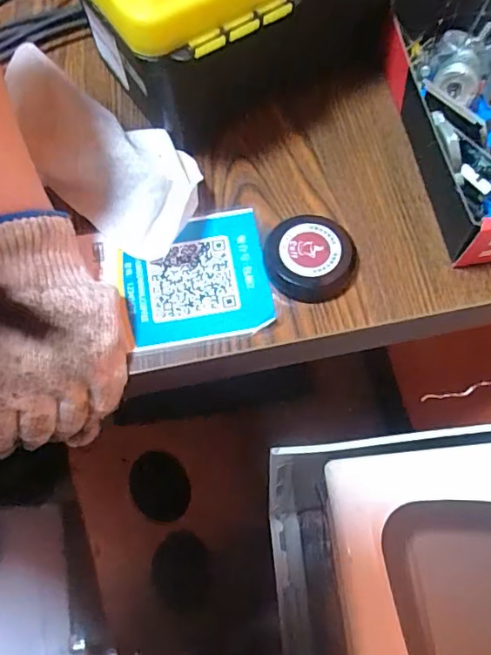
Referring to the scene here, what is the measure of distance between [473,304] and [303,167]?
14.8cm

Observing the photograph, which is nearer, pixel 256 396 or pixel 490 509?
pixel 490 509

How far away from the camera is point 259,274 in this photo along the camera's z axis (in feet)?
1.092

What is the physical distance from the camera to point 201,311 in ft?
1.074

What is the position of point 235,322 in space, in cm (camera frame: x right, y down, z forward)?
(-0.6, -0.2, 32.0)

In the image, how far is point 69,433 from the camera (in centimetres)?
30.2

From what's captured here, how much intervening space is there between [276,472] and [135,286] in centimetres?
40.5

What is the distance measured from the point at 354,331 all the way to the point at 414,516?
150mm

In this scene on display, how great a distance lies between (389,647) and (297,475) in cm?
34.6

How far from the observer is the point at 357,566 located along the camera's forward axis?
343 millimetres

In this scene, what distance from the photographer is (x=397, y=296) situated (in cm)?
32.3

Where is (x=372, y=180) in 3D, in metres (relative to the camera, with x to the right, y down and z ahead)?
(0.087, -0.099, 0.358)

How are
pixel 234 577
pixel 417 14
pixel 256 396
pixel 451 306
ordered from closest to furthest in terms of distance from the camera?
pixel 451 306, pixel 417 14, pixel 234 577, pixel 256 396

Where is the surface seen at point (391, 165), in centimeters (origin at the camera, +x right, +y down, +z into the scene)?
(10.1, -11.0, 36.1)

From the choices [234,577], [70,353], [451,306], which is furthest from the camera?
[234,577]

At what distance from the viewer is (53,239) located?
11.82 inches

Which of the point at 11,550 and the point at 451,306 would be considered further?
the point at 11,550

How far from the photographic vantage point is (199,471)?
835 mm

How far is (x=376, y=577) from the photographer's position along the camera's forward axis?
13.24 inches

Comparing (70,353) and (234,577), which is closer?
(70,353)

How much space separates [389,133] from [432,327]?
145 millimetres

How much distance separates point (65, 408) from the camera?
287mm

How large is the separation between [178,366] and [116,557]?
555mm
